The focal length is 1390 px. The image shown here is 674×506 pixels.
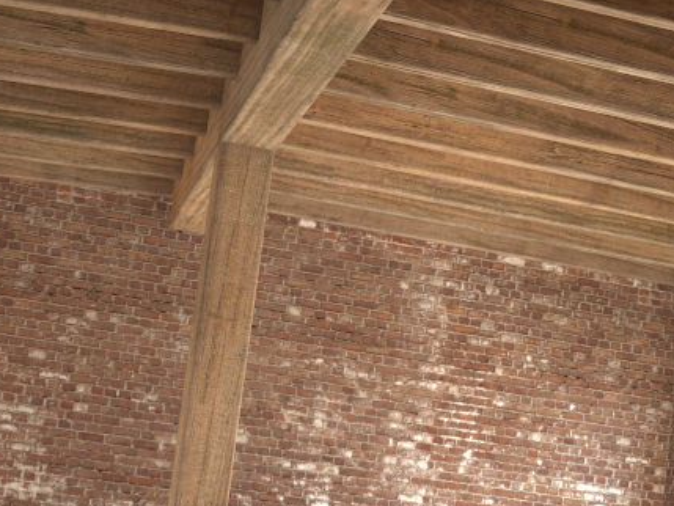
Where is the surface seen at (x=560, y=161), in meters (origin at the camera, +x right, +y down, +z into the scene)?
(1.32, -0.54, 8.38)

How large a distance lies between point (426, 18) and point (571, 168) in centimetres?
229

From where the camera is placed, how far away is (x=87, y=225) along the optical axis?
10076 mm

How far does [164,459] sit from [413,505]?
1.91 meters

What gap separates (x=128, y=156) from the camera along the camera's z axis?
31.4 feet

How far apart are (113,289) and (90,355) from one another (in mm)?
504

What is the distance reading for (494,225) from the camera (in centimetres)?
1011

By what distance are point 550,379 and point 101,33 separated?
4920mm

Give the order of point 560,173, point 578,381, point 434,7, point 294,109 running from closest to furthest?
1. point 434,7
2. point 294,109
3. point 560,173
4. point 578,381

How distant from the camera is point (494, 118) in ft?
25.2

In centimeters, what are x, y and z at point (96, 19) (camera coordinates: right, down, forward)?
(-112, -107, 673)

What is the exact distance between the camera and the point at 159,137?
9.04 meters

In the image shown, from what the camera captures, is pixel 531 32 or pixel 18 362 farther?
pixel 18 362

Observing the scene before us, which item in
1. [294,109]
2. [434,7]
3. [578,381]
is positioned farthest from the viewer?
[578,381]

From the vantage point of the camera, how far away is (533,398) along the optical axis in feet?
34.9

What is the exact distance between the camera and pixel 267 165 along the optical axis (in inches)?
304

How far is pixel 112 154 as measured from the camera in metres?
9.55

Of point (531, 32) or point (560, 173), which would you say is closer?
point (531, 32)

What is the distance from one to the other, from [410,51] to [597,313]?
4.48m

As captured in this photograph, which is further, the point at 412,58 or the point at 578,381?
the point at 578,381

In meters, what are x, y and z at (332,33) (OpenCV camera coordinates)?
(-0.02, -0.89, 5.91)

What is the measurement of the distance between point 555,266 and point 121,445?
362 centimetres

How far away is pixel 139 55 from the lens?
728 centimetres
